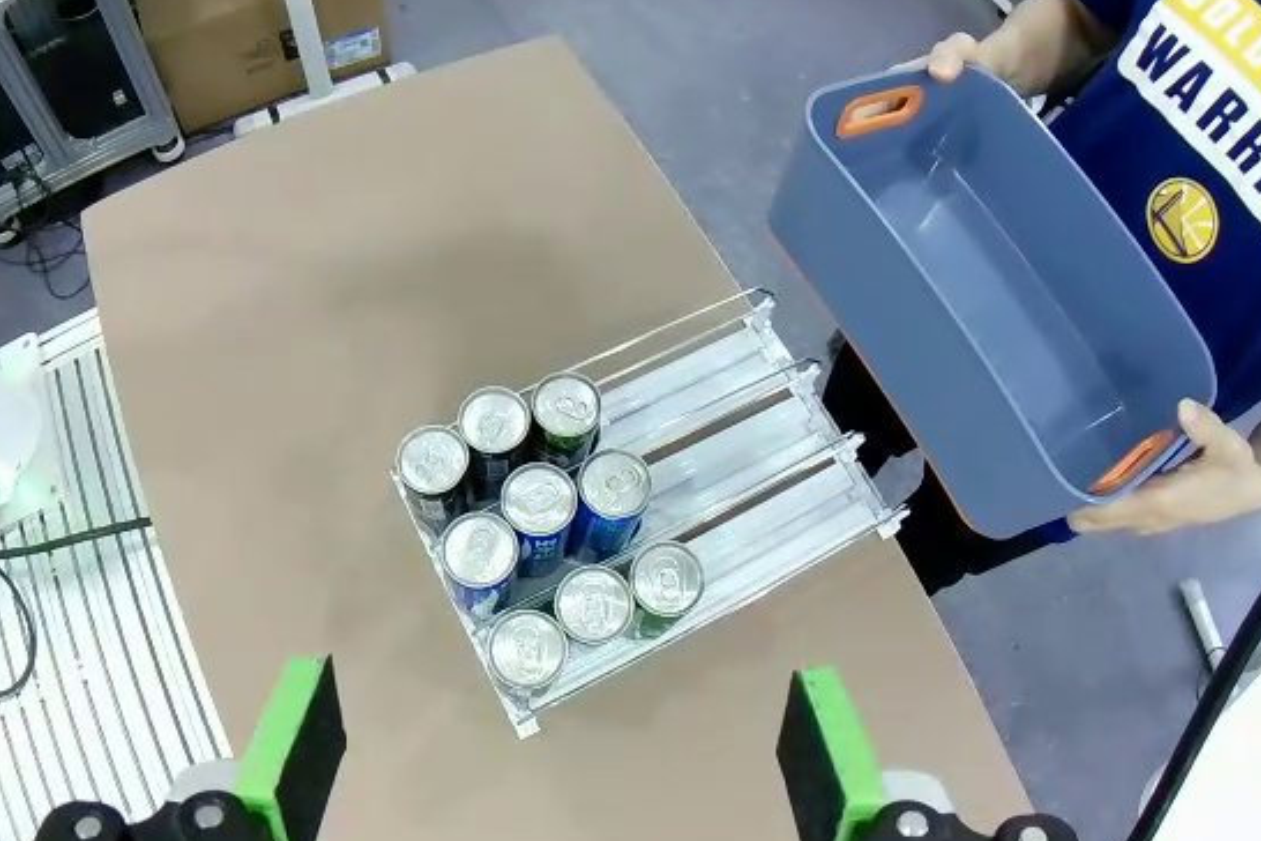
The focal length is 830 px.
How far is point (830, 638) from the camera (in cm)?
66.5
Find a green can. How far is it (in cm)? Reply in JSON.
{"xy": [666, 569], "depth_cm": 54.1}
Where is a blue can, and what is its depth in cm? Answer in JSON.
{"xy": [613, 477], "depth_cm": 56.4}
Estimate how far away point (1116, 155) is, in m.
0.479
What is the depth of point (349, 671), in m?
0.648
